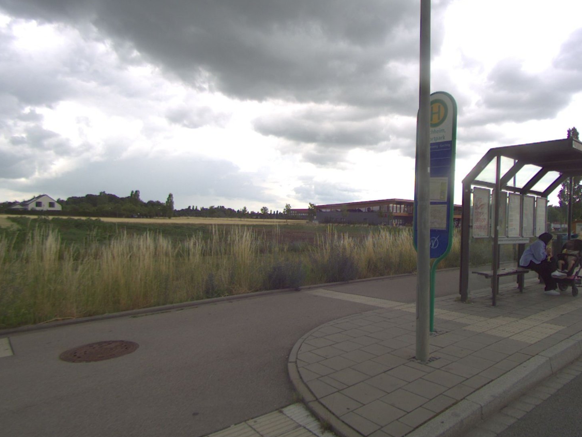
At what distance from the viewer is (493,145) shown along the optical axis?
669 cm

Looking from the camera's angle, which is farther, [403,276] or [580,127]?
[580,127]

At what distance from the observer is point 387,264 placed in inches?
433

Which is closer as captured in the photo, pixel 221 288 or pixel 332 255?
pixel 221 288

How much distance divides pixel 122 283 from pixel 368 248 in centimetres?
593

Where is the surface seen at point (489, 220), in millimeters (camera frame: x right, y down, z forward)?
(3674, 43, 7208)

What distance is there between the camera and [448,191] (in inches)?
190

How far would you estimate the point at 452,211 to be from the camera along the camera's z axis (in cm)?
477

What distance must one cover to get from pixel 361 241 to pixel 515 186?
383 cm

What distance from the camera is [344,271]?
9.23m

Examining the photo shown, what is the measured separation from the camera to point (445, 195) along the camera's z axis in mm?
4838

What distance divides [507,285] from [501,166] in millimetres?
3313

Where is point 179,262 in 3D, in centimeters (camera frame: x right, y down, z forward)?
(-384, 147, 1402)

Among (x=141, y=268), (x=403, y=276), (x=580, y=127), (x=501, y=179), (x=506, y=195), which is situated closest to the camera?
(x=501, y=179)

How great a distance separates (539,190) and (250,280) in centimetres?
692

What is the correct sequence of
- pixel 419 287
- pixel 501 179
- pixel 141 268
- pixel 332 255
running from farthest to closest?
pixel 332 255 → pixel 419 287 → pixel 141 268 → pixel 501 179

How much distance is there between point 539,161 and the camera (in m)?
7.78

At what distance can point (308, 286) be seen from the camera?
28.0ft

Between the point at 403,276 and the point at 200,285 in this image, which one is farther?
the point at 403,276

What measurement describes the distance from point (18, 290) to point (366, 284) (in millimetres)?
6487

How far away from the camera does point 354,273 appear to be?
31.2ft

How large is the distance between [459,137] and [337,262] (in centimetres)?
498

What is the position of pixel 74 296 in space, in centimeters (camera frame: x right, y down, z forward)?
(-347, 120, 654)
